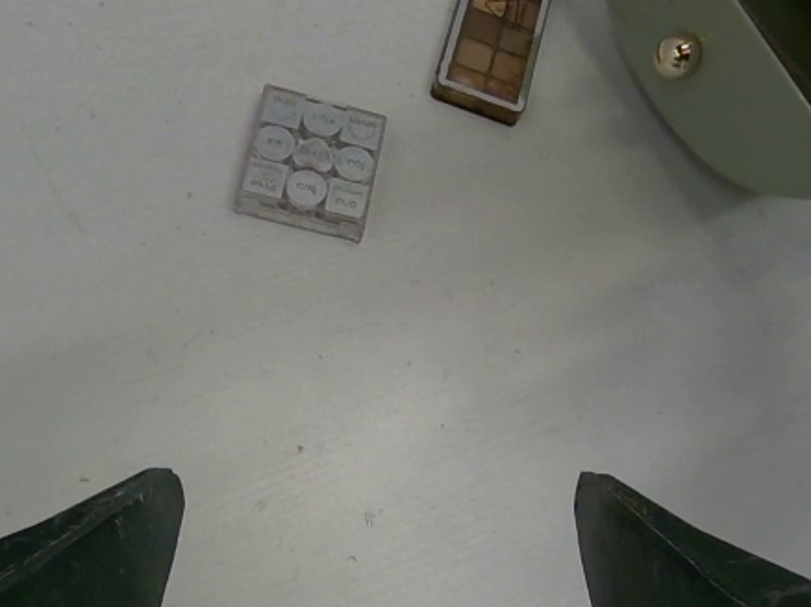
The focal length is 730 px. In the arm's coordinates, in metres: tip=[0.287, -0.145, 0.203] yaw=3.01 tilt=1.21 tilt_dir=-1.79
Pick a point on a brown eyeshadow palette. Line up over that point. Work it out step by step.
Brown eyeshadow palette: pixel (486, 65)
Where the gripper would land: (299, 572)
Gap right in the picture ~ 0.089 m
Gap up in the picture ~ 0.278 m
Picture right, in the arm's axes = (cos(yaw), sin(yaw)) = (cos(3.01), sin(3.01)) = (-0.991, 0.131)
Picture up, in the arm's axes = (-sin(yaw), cos(yaw)) = (-0.131, -0.991)
Move = gap right * picture right + gap up * picture up = 0.089 * (-0.991, 0.131) + 0.278 * (-0.131, -0.991) = (-0.125, -0.264) m
New position = tip + move = (0.287, -0.145) + (-0.125, -0.264) = (0.162, -0.409) m
Distance to move = sqrt((-0.125)**2 + (-0.264)**2) = 0.292 m
Lined up to begin with (within 0.02 m)? 0.292 >= 0.02, so no
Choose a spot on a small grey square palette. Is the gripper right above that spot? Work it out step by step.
Small grey square palette: pixel (313, 154)
Where the gripper would land: (299, 572)
Gap right in the picture ~ -0.004 m
Gap up in the picture ~ 0.204 m
Picture right, in the arm's axes = (cos(yaw), sin(yaw)) = (cos(3.01), sin(3.01)) = (-0.991, 0.131)
Picture up, in the arm's axes = (-sin(yaw), cos(yaw)) = (-0.131, -0.991)
Move = gap right * picture right + gap up * picture up = -0.004 * (-0.991, 0.131) + 0.204 * (-0.131, -0.991) = (-0.023, -0.203) m
New position = tip + move = (0.287, -0.145) + (-0.023, -0.203) = (0.264, -0.348) m
Distance to move = sqrt((-0.023)**2 + (-0.203)**2) = 0.204 m
Lined up (within 0.02 m)? 0.204 >= 0.02, so no
